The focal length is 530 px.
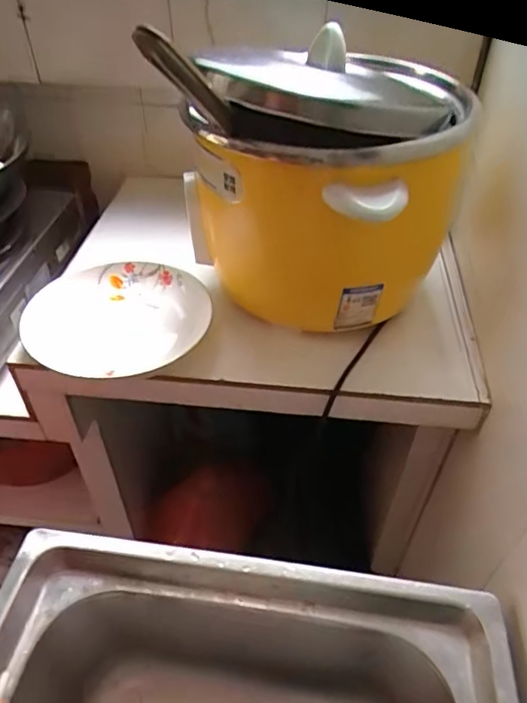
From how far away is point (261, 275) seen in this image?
2.017 feet

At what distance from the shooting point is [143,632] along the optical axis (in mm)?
550

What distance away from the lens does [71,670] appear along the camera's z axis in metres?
0.54

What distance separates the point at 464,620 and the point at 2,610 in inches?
14.71

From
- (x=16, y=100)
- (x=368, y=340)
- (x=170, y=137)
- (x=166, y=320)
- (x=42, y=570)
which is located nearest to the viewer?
(x=42, y=570)

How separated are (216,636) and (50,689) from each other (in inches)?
6.74

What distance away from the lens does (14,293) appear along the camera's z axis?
678 mm

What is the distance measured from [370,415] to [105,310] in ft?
1.12

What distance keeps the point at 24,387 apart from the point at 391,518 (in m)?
0.52

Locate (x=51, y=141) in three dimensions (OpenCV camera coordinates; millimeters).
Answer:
(-346, -342, 865)

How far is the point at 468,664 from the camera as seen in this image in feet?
1.36

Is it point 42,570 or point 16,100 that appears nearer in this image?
point 42,570

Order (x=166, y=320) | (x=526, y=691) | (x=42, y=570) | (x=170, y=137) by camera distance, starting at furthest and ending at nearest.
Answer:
(x=170, y=137) → (x=166, y=320) → (x=42, y=570) → (x=526, y=691)

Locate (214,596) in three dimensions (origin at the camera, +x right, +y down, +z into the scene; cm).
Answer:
(-4.2, 21.3, 46.0)

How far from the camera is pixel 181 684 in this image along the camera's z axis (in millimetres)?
544

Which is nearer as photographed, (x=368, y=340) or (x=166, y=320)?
(x=368, y=340)

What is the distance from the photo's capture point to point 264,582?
0.46 m

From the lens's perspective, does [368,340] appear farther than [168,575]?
Yes

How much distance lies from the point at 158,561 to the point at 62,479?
600 millimetres

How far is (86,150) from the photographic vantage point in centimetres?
89.5

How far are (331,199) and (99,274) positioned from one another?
1.095 ft

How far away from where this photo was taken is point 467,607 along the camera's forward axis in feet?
1.41

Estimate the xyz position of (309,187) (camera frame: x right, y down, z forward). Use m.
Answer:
(0.042, -0.152, 0.494)
